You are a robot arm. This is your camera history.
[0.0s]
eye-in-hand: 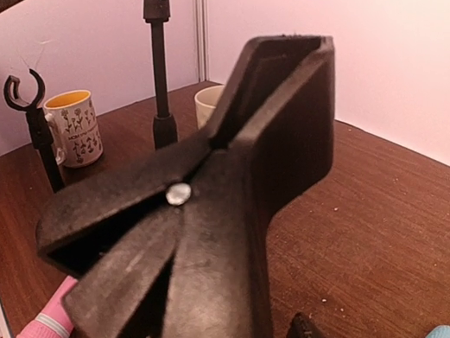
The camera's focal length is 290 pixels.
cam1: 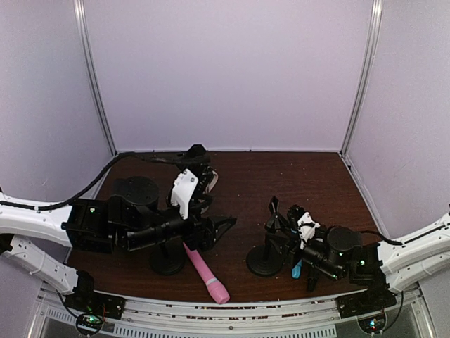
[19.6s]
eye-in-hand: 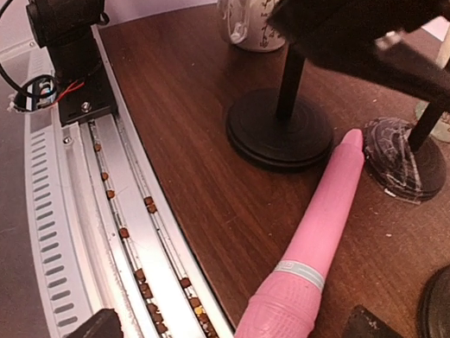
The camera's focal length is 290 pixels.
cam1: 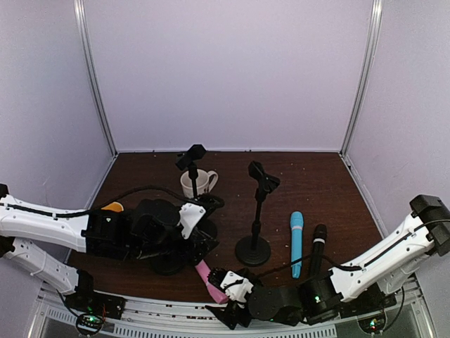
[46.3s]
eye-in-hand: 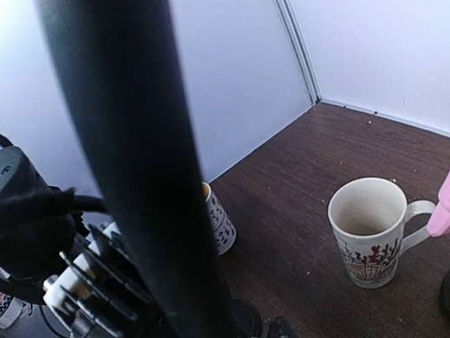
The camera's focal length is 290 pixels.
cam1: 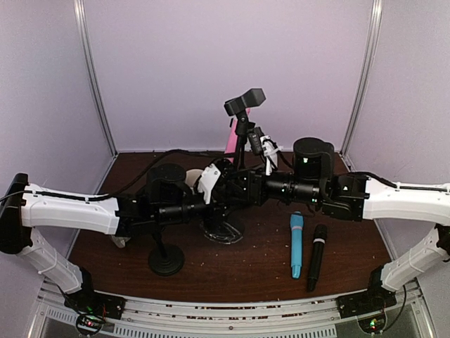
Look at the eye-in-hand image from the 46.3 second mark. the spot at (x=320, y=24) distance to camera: 0.666 m
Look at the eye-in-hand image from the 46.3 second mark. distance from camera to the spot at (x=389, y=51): 0.543 m
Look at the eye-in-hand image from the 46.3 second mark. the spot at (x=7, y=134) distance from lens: 0.510 m
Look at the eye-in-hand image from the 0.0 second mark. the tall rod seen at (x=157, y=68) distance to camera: 0.252 m
